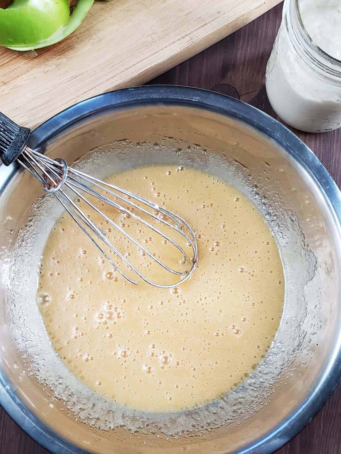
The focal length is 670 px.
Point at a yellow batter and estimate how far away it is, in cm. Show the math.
Position in the image: (171, 320)
Endpoints: (62, 358), (273, 238)
Apparent size = √((273 − 62)² + (358 − 238)²) = 243 px
Real size ≈ 17.5 cm
Distance from the camera = focal length × real size / apparent size = 670 × 17.5 / 243 = 48.3 cm
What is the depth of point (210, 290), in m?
0.485
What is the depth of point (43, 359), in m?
0.476
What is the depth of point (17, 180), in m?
0.435
